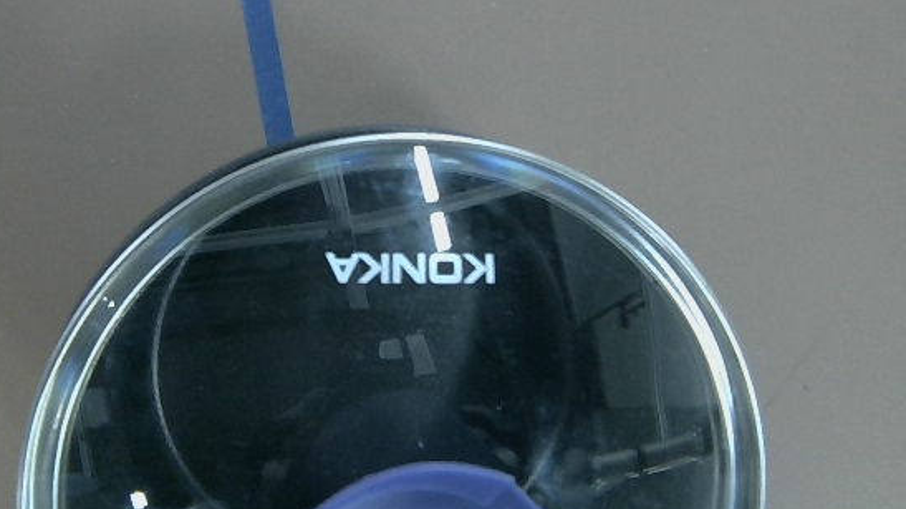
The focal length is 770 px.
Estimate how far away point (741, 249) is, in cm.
28.8
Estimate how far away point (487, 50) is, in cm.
27.3
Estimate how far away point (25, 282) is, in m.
0.267
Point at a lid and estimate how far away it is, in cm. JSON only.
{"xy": [260, 322], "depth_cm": 24.1}
